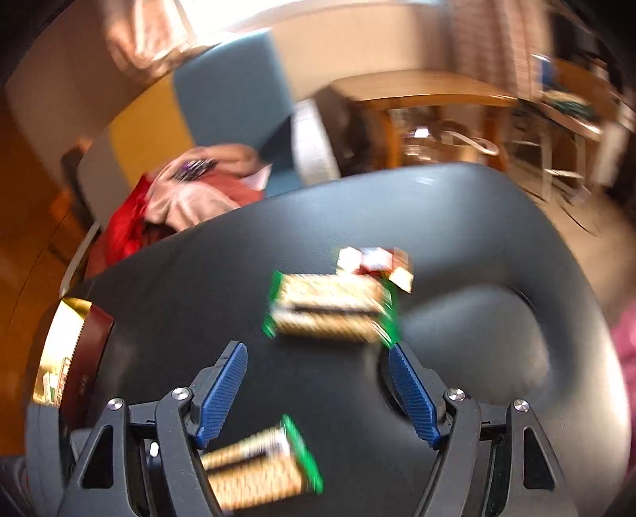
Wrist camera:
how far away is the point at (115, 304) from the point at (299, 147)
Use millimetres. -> It's about 471mm.
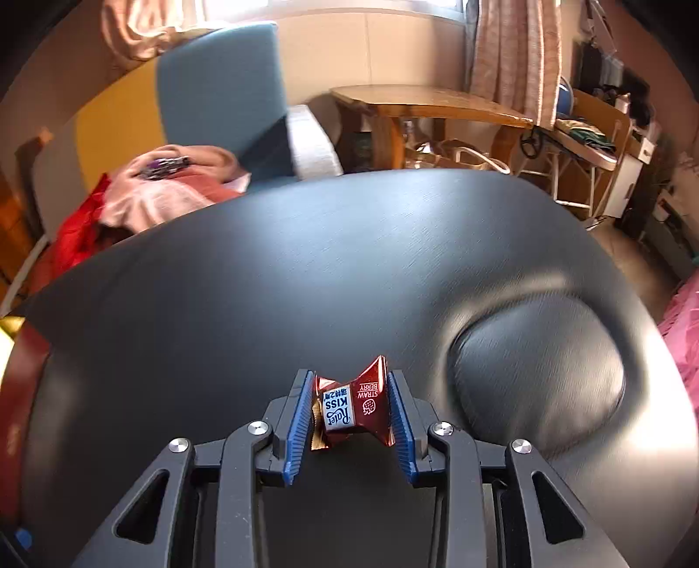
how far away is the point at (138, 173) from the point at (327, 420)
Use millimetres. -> It's about 637mm.
